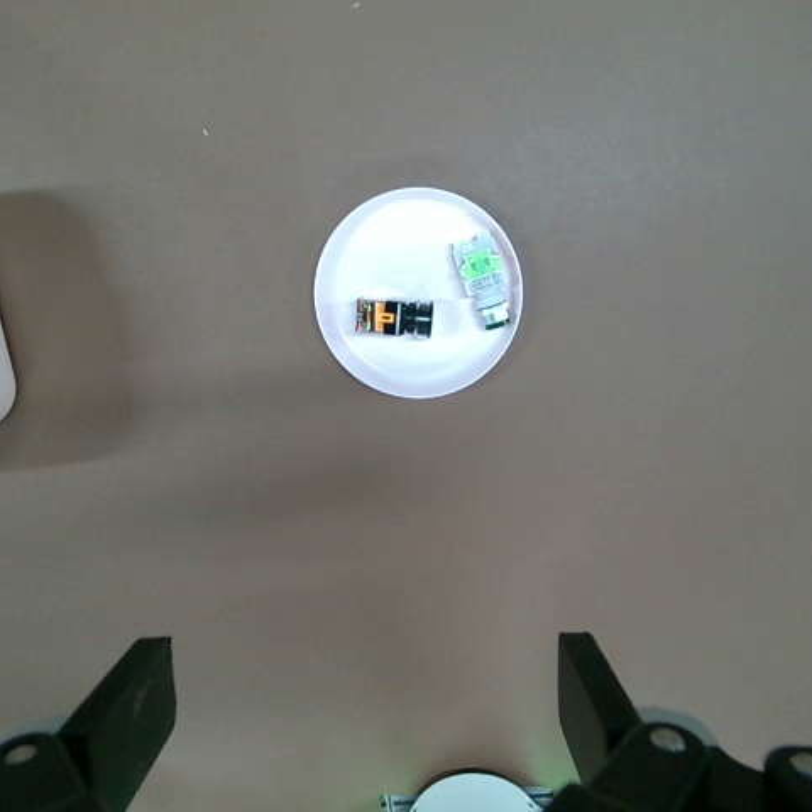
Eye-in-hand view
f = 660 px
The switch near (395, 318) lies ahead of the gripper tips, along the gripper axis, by 41.5cm.
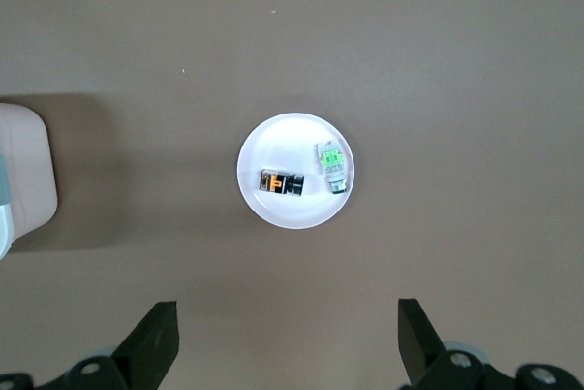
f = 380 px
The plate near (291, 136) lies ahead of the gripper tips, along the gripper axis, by 43.9cm.
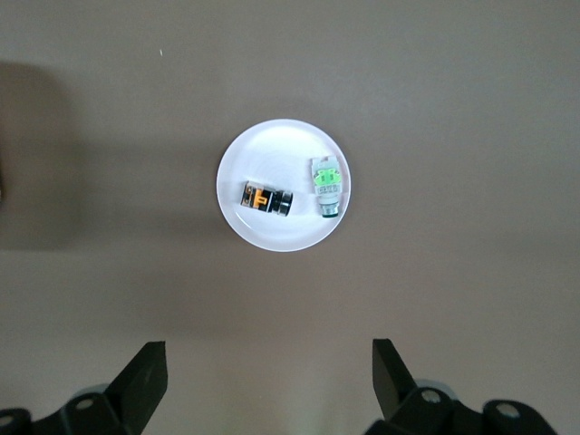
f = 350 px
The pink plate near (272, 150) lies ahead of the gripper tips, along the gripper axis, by 32.9cm.
